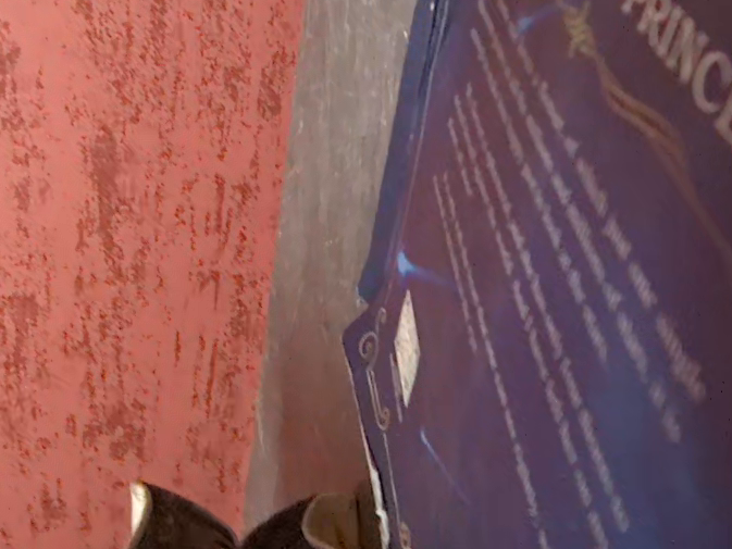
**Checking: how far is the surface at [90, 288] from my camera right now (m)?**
Depth: 0.548 m.

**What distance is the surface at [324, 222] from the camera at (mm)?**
452 mm.

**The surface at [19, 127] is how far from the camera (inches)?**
Around 17.7 in.

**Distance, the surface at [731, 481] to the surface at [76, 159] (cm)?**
45.5 cm

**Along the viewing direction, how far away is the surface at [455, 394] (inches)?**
About 7.2 in from the camera.

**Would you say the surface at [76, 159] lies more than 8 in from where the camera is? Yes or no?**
yes

